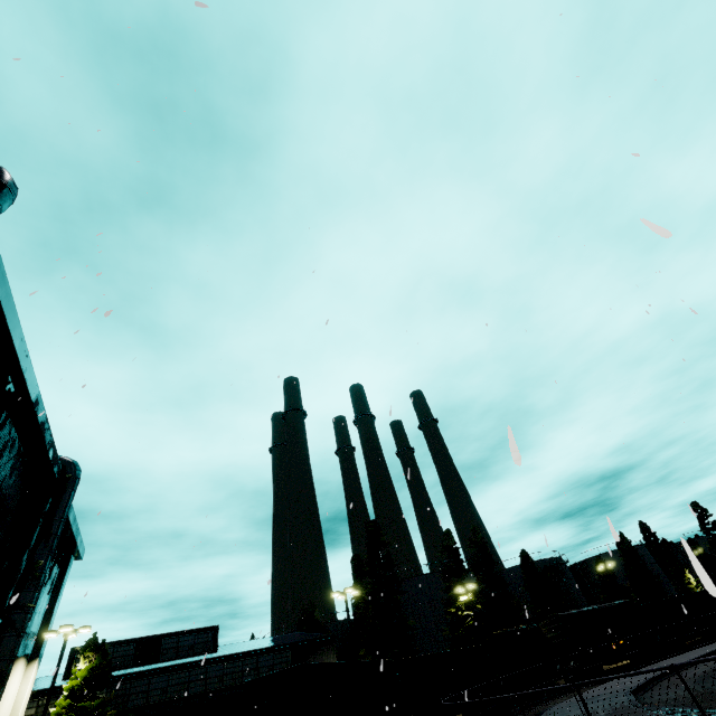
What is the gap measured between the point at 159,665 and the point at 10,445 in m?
23.1

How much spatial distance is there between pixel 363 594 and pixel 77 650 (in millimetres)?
27807

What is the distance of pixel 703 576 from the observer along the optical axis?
100 centimetres

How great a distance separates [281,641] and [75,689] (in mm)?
16089

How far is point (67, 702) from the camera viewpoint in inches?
837

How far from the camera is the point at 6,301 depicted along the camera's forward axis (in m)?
12.9

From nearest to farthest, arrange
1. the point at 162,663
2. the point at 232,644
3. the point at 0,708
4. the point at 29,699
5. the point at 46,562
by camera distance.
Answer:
1. the point at 46,562
2. the point at 0,708
3. the point at 29,699
4. the point at 162,663
5. the point at 232,644

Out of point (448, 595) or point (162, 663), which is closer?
point (162, 663)

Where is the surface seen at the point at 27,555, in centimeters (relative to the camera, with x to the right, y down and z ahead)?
(-1757, 1050, 1903)

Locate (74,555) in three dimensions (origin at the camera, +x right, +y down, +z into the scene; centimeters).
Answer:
(-2160, 1504, 2727)

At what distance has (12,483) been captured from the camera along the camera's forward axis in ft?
57.5

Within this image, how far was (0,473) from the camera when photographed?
53.3 feet

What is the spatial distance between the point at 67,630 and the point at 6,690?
10.9 ft

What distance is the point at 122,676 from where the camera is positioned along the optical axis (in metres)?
25.9

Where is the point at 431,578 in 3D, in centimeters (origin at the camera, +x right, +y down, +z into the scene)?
(958, 2889, 4681)

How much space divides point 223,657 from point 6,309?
1182 inches

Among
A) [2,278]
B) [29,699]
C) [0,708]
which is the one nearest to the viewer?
[2,278]

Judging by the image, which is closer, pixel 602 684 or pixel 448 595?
pixel 602 684

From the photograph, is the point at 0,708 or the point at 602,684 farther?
the point at 602,684

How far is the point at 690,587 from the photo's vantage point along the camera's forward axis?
56.8 m

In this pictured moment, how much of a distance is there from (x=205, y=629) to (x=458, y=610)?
2610 cm

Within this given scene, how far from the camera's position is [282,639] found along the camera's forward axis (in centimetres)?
3500

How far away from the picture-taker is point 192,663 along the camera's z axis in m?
27.7
